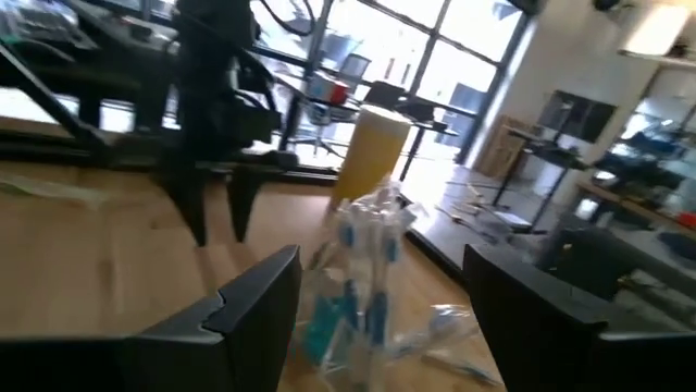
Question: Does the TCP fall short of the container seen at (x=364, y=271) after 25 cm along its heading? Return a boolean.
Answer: False

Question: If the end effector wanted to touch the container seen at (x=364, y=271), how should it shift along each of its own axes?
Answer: 0.3 cm left; 10.6 cm down; 15.5 cm forward

